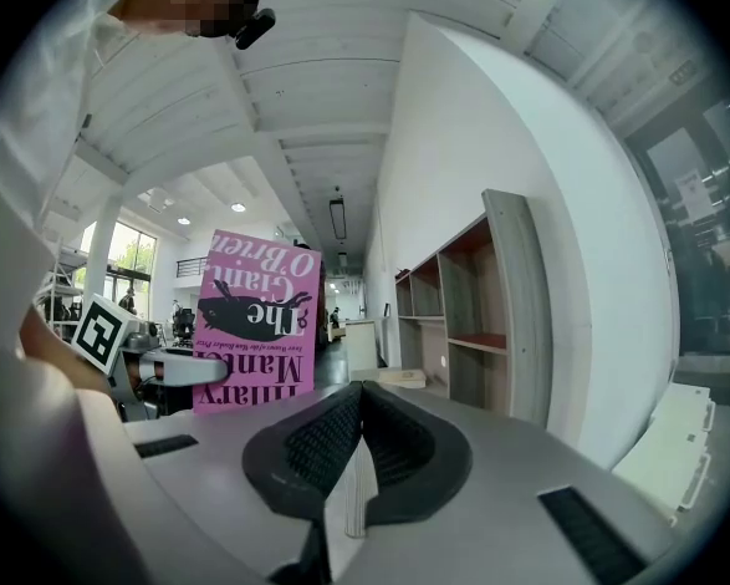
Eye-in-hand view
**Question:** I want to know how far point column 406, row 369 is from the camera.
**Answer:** About 1134 millimeters.

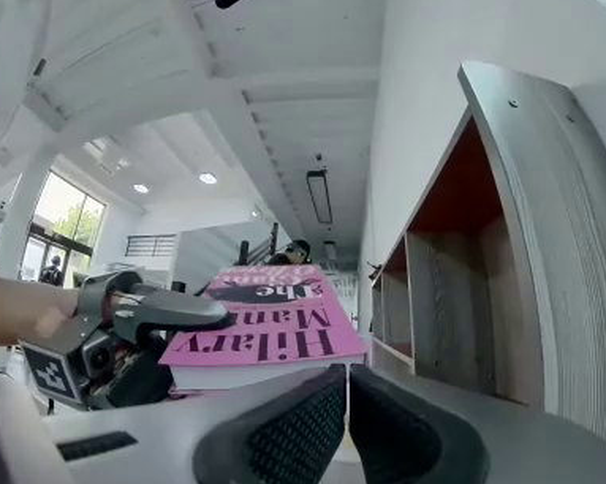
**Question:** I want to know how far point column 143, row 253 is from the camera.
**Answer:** About 7337 millimeters.

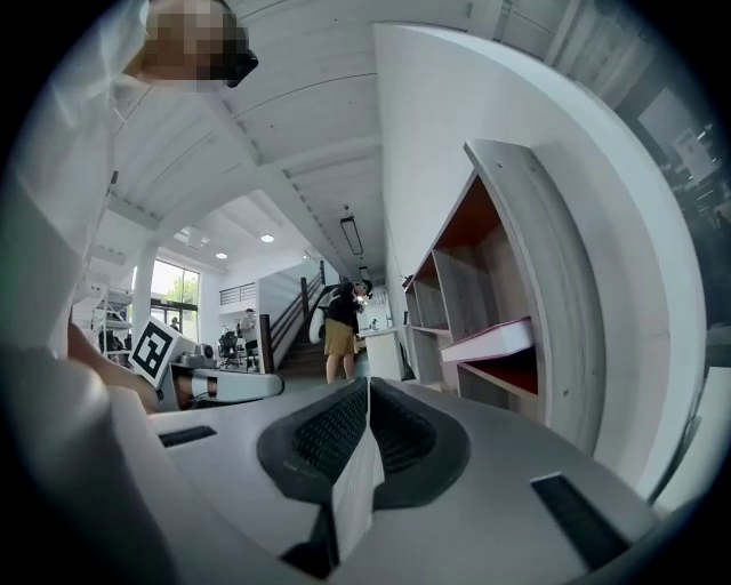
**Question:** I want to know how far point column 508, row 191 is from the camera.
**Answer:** About 150 millimeters.

